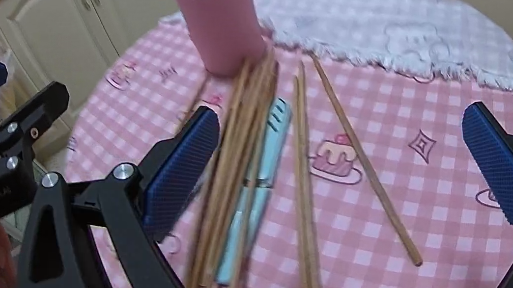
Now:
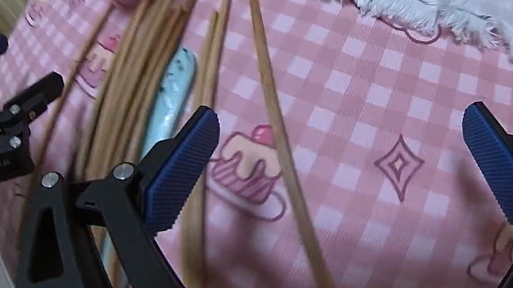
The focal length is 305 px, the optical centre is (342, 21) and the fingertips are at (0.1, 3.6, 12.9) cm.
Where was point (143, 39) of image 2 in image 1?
[251, 95]
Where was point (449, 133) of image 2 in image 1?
[448, 126]
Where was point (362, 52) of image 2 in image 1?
[391, 91]
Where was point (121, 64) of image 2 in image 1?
[235, 112]
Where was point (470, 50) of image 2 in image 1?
[453, 83]
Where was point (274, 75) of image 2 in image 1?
[342, 108]
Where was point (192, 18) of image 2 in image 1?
[279, 81]
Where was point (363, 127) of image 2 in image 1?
[399, 128]
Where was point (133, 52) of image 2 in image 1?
[245, 104]
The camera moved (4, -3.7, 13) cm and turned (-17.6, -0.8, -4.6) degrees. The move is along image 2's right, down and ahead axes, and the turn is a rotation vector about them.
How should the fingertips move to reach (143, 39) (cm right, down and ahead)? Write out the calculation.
Same point in image 1: (251, 95)
Lens distortion: too large to triangulate
Estimated depth ≈ 16.9 cm
Right of the camera ≈ -13.0 cm
Down from the camera ≈ 1.2 cm
Offset = (right, down, depth) - fingertips = (-13.0, 1.2, 16.9) - (0.1, 3.6, 12.9) = (-13.1, -2.4, 4.0) cm
Between the fingers? no
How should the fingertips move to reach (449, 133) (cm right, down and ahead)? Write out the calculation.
Same point in image 1: (448, 126)
Lens distortion: noticeable, but triangulation still works here
Without the rotation = (448, 126) rotated by (17.6, 0.8, 4.6) degrees = (442, 37)
Parallax in y = 37 - 133 = -96 px
Pixels from centre = 37 - 21 = 16 px
Depth = (focal length × move down - pixels from centre × move ahead) / parallax = (305 × (-3.7) - 16 × 13) / (-96) = (-1128.5 - 208) / (-96) = -1336.5 / (-96) = 13.9 cm
Right of the camera ≈ 5.5 cm
Down from the camera ≈ 5.7 cm
Offset = (right, down, depth) - fingertips = (5.5, 5.7, 13.9) - (0.1, 3.6, 12.9) = (5.4, 2.1, 1.0) cm
Between the fingers? no
